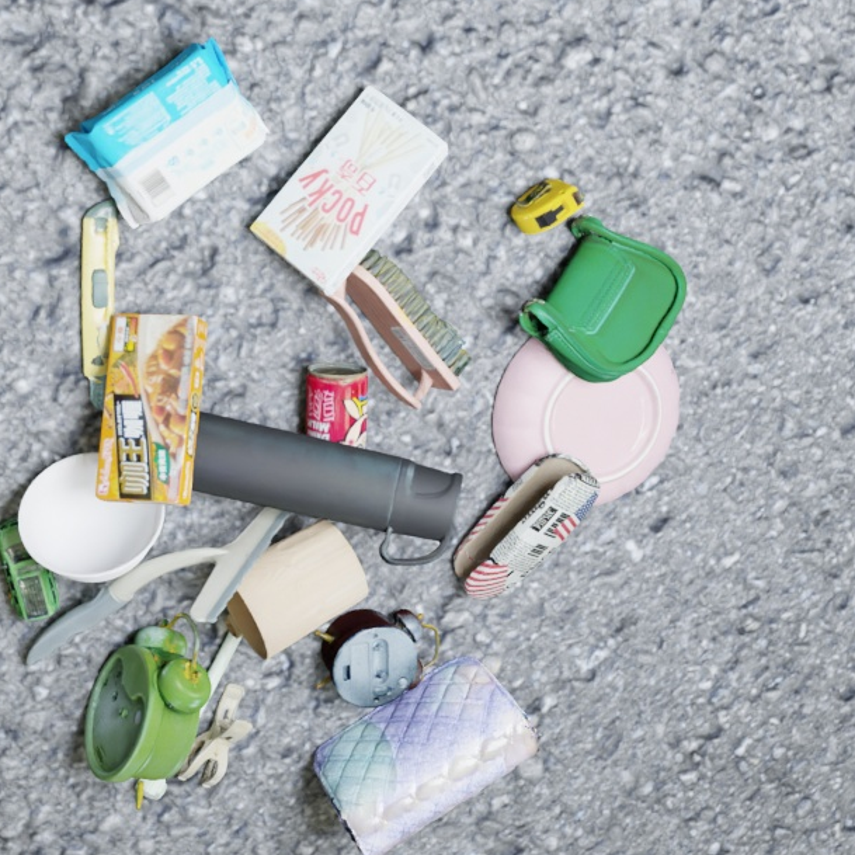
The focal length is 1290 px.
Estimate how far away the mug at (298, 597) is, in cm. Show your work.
Edge pixels: (229, 628), (355, 551)
Actual span across the line of sight: about 12.8 cm
Span in the image = sqrt((355 - 229)^2 + (628 - 551)^2) = 148 px
Depth = focal length * actual span / span in the image = 1290 * 12.8 / 148 = 111.6 cm
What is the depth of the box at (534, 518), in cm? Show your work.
Edge pixels: (582, 466), (463, 591)
Actual span across the line of sight: about 15.8 cm
Span in the image = sqrt((582 - 463)^2 + (591 - 466)^2) = 173 px
Depth = focal length * actual span / span in the image = 1290 * 15.8 / 173 = 117.8 cm
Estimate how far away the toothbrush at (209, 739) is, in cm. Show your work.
Edge pixels: (238, 635), (135, 807)
Actual span across the line of sight: about 18.3 cm
Span in the image = sqrt((238 - 135)^2 + (807 - 635)^2) = 200 px
Depth = focal length * actual span / span in the image = 1290 * 18.3 / 200 = 118.0 cm
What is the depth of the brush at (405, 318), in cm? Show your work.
Edge pixels: (352, 270), (455, 390)
Actual span across the line of sight: about 13.6 cm
Span in the image = sqrt((455 - 352)^2 + (390 - 270)^2) = 158 px
Depth = focal length * actual span / span in the image = 1290 * 13.6 / 158 = 111.0 cm
